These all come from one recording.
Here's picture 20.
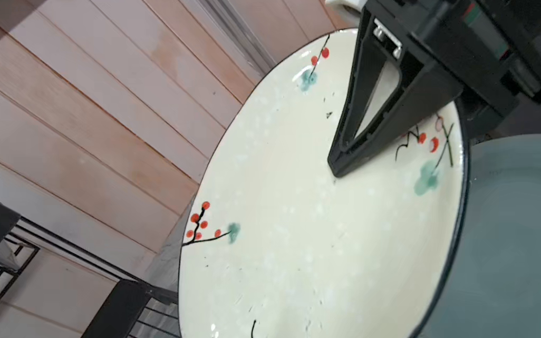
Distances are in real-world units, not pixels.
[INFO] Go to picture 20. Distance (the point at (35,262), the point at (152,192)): 179 mm
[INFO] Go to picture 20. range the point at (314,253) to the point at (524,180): 211 mm
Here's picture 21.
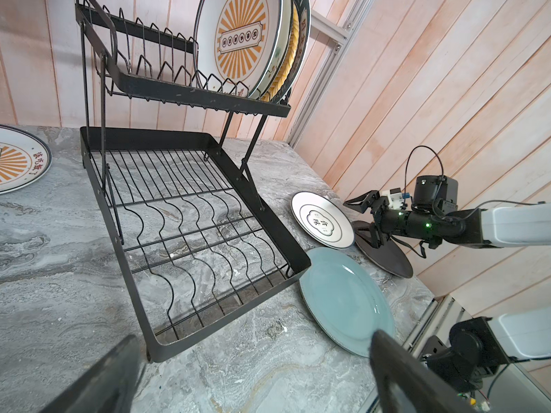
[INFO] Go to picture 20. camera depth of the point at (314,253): 179 mm
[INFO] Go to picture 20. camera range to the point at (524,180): 261 mm
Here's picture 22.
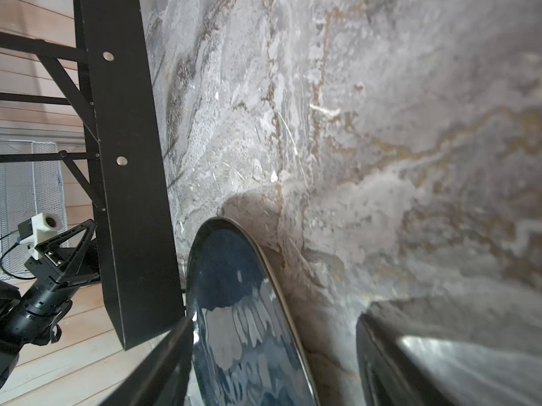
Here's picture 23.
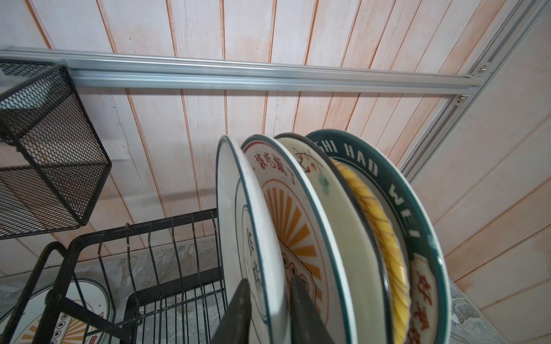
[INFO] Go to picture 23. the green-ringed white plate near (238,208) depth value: 183 mm
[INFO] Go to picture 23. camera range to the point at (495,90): 432 mm
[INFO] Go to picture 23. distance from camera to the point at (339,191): 102 mm
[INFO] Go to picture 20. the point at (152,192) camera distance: 691 mm
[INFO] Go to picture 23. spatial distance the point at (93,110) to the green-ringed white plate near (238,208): 280 mm
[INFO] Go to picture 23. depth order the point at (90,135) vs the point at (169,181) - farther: The point at (169,181)
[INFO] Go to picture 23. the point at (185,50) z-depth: 277 mm
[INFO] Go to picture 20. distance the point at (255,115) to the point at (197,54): 538 mm
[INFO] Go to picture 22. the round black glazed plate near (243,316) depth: 151 mm
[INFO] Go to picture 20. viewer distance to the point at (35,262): 596 mm
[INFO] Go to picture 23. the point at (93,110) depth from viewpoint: 285 mm
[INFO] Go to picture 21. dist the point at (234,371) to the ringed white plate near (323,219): 450 mm
